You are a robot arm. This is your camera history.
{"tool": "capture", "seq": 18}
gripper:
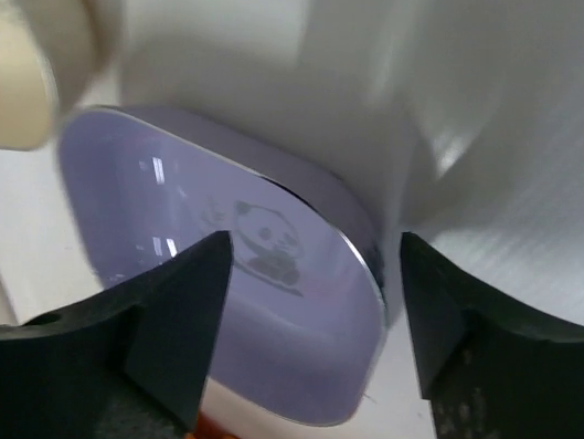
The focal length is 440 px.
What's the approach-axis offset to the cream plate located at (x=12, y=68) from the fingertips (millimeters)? Estimated 85 millimetres.
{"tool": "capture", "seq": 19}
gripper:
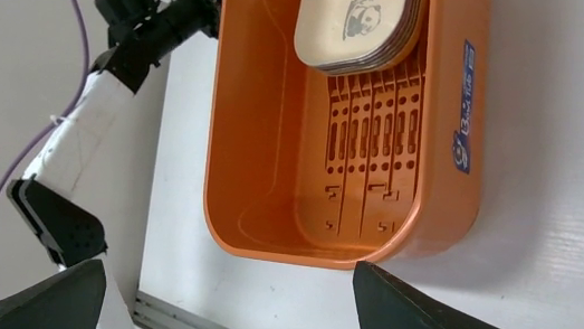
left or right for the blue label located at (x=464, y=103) Right, I think.
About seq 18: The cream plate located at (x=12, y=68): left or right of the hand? left
